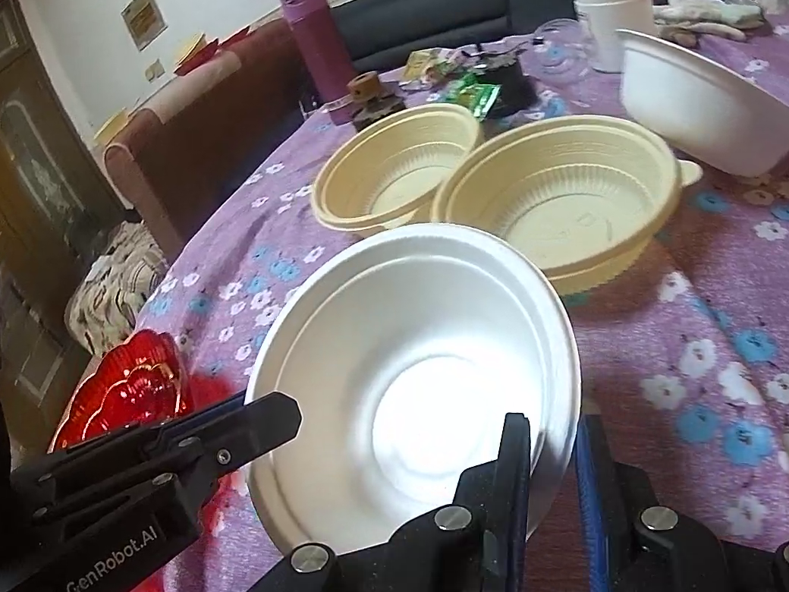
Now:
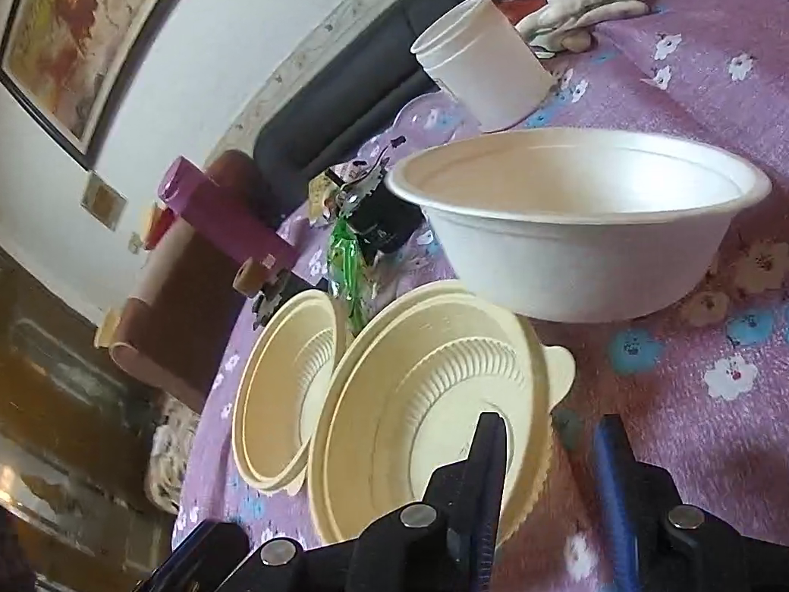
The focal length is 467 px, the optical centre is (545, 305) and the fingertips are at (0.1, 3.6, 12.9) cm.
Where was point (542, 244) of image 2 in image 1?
[715, 89]
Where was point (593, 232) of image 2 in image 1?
[750, 92]
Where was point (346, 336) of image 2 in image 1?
[481, 136]
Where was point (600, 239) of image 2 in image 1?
[750, 99]
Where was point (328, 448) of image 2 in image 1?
[453, 196]
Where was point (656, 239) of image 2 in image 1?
[774, 117]
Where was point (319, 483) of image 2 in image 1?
[442, 214]
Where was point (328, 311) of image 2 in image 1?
[461, 120]
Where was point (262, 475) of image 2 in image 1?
[341, 217]
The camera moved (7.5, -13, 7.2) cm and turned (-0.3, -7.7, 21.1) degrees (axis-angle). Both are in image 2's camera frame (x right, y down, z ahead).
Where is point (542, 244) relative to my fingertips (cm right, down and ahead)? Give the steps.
In image 1: (715, 89)
Lens distortion: too large to triangulate
Depth by eye ≈ 13.6 cm
Right of the camera = (x - centre x) · depth / focal length = (542 - 545) · 13.6 / 467 = -0.1 cm
Down from the camera = (y - centre y) · depth / focal length = (244 - 305) · 13.6 / 467 = -1.8 cm
From the fingertips = (right, down, depth) - fingertips = (-0.1, -1.8, 13.6) - (0.1, 3.6, 12.9) = (-0.2, -5.4, 0.7) cm
Would the fingertips close on that exact spot? no
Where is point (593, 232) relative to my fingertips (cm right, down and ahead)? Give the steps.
In image 1: (750, 92)
Lens distortion: too large to triangulate
Depth by eye ≈ 12.8 cm
Right of the camera = (x - centre x) · depth / focal length = (593 - 545) · 12.8 / 467 = 1.3 cm
Down from the camera = (y - centre y) · depth / focal length = (232 - 305) · 12.8 / 467 = -2.0 cm
From the fingertips = (right, down, depth) - fingertips = (1.3, -2.0, 12.8) - (0.1, 3.6, 12.9) = (1.2, -5.6, -0.1) cm
Would the fingertips close on that exact spot? no
